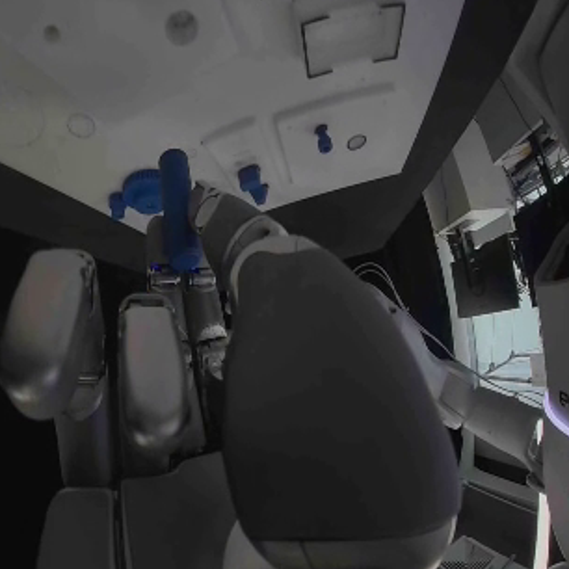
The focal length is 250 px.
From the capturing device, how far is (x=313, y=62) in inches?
5.64

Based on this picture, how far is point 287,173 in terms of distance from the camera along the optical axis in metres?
0.290

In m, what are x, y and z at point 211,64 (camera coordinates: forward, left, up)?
(0.135, 0.044, 0.116)

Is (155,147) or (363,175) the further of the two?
(363,175)

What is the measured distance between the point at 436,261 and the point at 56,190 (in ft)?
6.068

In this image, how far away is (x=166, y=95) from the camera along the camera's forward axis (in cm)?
14.5

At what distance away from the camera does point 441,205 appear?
1536 millimetres

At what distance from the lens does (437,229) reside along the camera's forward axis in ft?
5.325

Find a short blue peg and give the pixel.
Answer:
[179,212]

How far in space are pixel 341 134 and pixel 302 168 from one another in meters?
0.060

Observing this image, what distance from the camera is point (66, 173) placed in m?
0.172

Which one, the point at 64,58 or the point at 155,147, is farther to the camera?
the point at 155,147

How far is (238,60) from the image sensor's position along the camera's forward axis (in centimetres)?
14.7

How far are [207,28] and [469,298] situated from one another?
2061mm

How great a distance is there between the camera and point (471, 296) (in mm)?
1578

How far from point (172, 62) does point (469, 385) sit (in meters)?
0.658

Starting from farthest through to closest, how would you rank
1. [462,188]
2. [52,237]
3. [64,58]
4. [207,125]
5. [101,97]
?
[462,188] > [52,237] > [207,125] > [101,97] > [64,58]

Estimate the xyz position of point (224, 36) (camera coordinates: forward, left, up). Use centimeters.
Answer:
(11.9, 3.1, 11.9)
